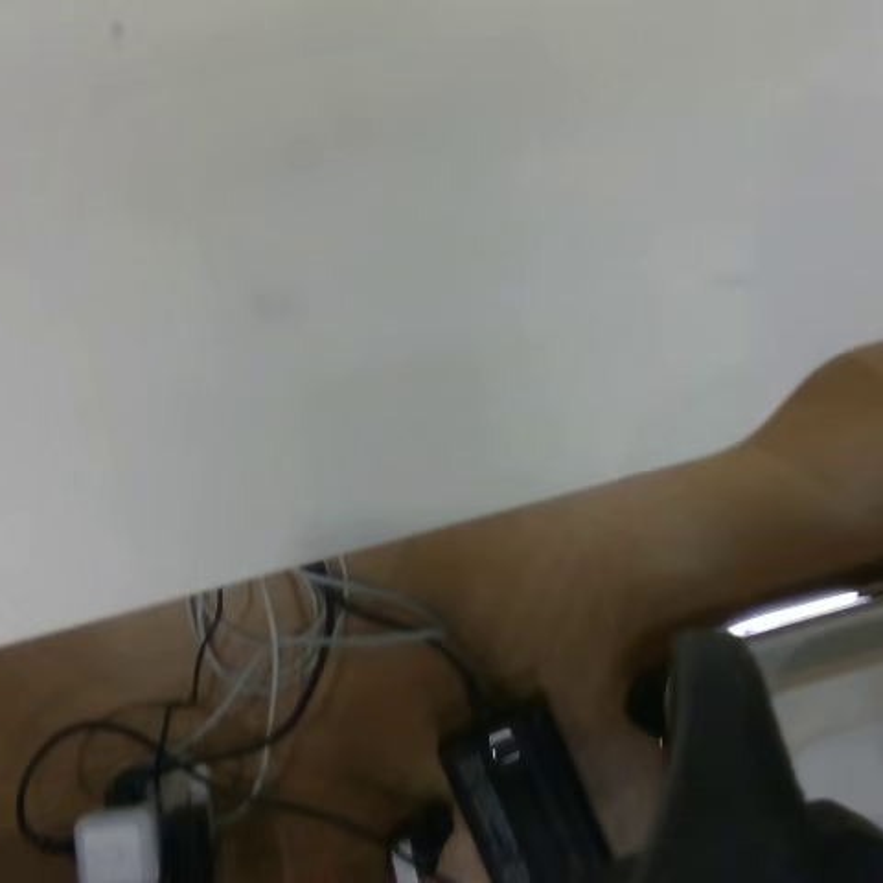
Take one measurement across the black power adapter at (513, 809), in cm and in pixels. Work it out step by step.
Physical span ≈ 11.8 cm
Edge pixels: (469, 829), (580, 781)
Span in pixels = √((580 - 469)² + (829 - 781)²) = 121 px
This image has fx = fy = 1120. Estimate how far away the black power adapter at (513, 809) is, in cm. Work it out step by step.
Distance = focal length × physical span / span in pixels = 1120 × 11.8 / 121 = 109.2 cm
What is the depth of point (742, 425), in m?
0.434
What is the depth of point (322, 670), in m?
1.131
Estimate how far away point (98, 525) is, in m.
0.427
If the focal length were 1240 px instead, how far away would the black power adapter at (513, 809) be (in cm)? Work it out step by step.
Distance = focal length × physical span / span in pixels = 1240 × 11.8 / 121 = 120.9 cm
